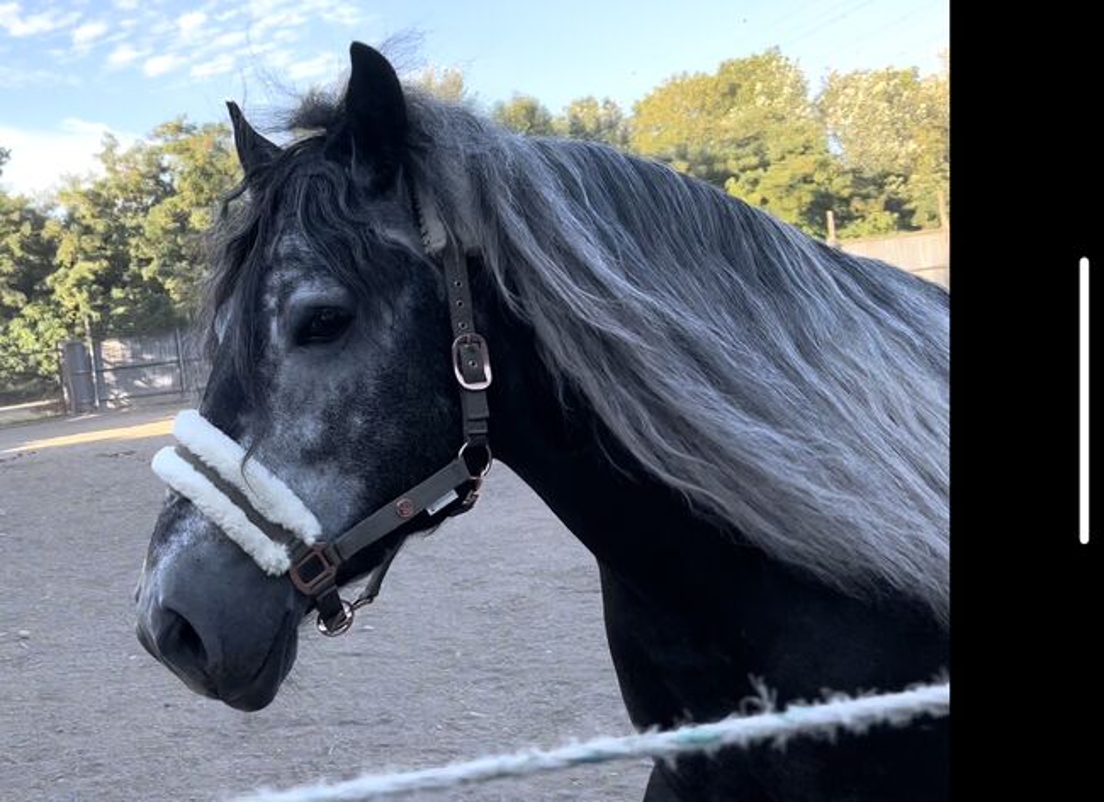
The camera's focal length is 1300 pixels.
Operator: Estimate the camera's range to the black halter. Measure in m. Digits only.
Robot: 1.30
